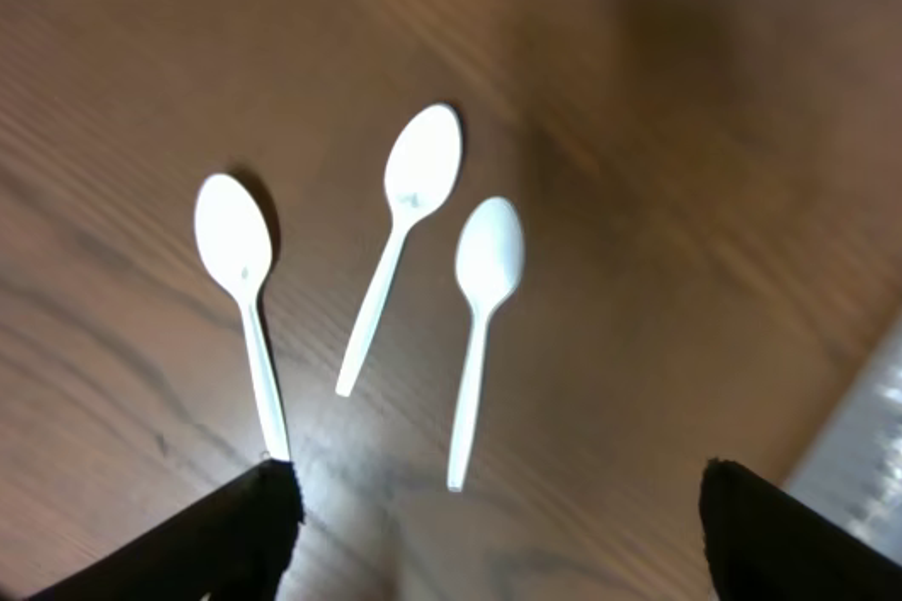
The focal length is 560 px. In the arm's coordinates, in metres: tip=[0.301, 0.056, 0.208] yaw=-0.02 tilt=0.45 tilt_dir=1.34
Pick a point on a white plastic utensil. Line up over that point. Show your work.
White plastic utensil: pixel (492, 237)
Where the gripper would land: (454, 347)
Error right in the image ≈ 0.021 m
Error up in the image ≈ 0.062 m
Image right, in the arm's axes = (cos(yaw), sin(yaw)) = (cos(-0.02), sin(-0.02)) = (1.000, -0.020)
Image up, in the arm's axes = (-sin(yaw), cos(yaw)) = (0.020, 1.000)
Move = error right * image right + error up * image up = 0.021 * (1.000, -0.020) + 0.062 * (0.020, 1.000) = (0.022, 0.062) m
Target = tip + move = (0.301, 0.056) + (0.022, 0.062) = (0.323, 0.118) m
Distance to move = sqrt(0.022^2 + 0.062^2) = 0.066 m
Lined up to begin with (within 0.02 m)? 0.066 >= 0.02, so no
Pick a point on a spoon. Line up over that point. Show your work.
Spoon: pixel (424, 160)
Where the gripper would land: (454, 347)
Error right in the image ≈ -0.017 m
Error up in the image ≈ 0.104 m
Image right, in the arm's axes = (cos(yaw), sin(yaw)) = (cos(-0.02), sin(-0.02)) = (1.000, -0.020)
Image up, in the arm's axes = (-sin(yaw), cos(yaw)) = (0.020, 1.000)
Move = error right * image right + error up * image up = -0.017 * (1.000, -0.020) + 0.104 * (0.020, 1.000) = (-0.015, 0.104) m
Target = tip + move = (0.301, 0.056) + (-0.015, 0.104) = (0.286, 0.160) m
Distance to move = sqrt((-0.015)^2 + 0.104^2) = 0.105 m
Lined up to begin with (within 0.02 m)? 0.105 >= 0.02, so no
